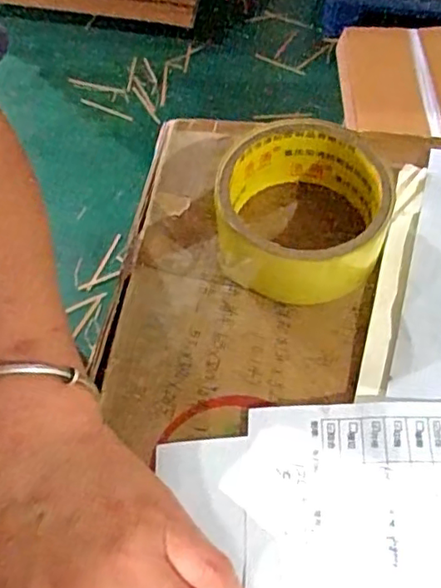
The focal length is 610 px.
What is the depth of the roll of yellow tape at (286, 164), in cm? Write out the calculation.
Endpoints: (303, 118), (303, 306)
True size: about 10.0 cm
Size in pixels = 306 - 118 = 188 px
Depth = focal length * true size / size in pixels = 610 * 10.0 / 188 = 32.4 cm
